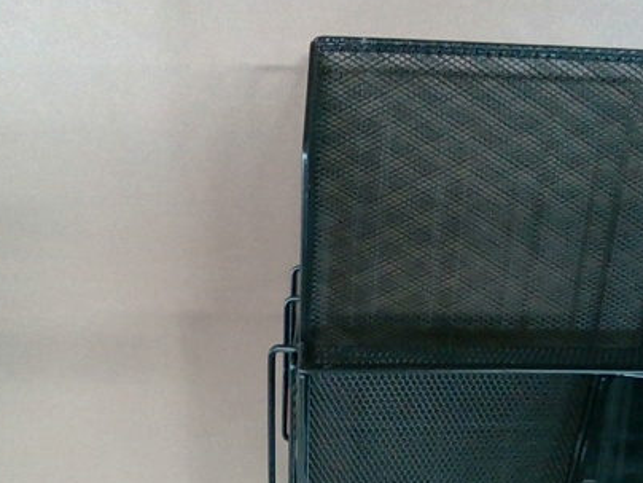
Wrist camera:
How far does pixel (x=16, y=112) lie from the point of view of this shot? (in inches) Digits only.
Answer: 14.9
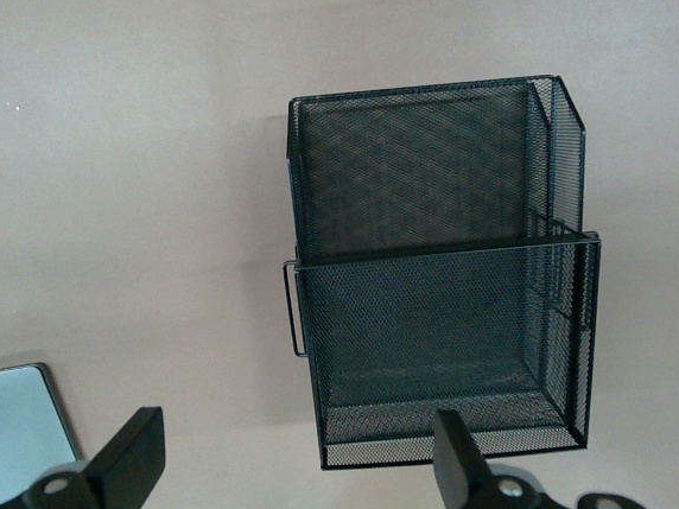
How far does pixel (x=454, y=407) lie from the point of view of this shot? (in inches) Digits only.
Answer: 19.3
